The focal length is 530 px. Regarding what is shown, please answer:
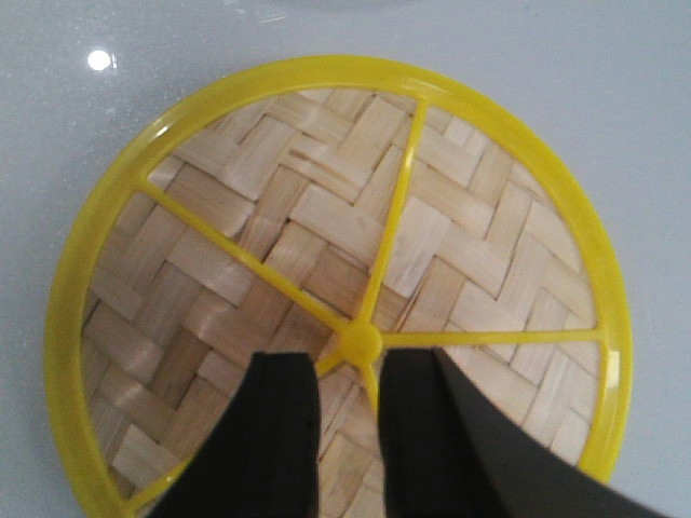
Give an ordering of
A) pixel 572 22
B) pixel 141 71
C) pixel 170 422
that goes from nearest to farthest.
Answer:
pixel 170 422 → pixel 141 71 → pixel 572 22

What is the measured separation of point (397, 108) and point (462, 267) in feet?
0.219

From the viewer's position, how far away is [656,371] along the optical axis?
23.0cm

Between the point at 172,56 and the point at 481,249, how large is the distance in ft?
0.492

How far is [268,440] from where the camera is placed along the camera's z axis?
8.4 centimetres

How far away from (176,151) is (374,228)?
0.259ft

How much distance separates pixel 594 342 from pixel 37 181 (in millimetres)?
227

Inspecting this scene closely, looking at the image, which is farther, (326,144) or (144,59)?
(144,59)

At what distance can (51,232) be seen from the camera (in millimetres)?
212

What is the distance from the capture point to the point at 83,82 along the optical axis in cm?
22.1

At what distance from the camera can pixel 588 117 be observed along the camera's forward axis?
0.793 ft

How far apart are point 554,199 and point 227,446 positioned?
171mm

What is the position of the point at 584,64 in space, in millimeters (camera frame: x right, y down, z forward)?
(111, -83, 245)

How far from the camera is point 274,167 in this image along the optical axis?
0.194 m

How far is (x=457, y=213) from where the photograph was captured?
19.7 centimetres

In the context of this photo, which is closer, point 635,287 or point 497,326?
point 497,326

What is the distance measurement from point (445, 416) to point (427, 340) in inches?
3.58

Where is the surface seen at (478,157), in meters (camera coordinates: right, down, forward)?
(0.053, -0.035, 0.207)

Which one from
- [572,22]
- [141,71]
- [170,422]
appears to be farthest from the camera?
[572,22]

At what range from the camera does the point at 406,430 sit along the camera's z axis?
0.299 feet

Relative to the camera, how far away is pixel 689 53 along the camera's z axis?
9.92 inches

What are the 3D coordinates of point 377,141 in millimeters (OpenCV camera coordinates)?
(13, -40, 201)

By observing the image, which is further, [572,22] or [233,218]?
[572,22]
